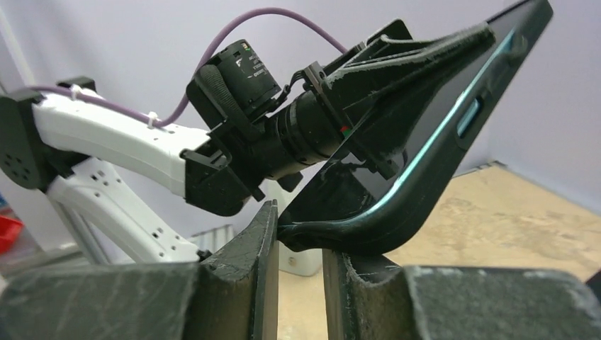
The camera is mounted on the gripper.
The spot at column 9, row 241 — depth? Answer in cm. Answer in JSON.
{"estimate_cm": 92.2}

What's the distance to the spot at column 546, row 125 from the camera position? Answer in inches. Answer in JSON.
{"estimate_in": 27.0}

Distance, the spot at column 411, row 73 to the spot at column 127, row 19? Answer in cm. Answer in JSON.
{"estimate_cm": 66.4}

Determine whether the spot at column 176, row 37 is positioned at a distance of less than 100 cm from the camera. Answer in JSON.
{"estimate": true}

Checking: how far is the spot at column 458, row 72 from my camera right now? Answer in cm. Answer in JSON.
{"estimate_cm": 12.4}

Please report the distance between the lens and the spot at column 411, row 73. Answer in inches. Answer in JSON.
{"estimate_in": 6.0}

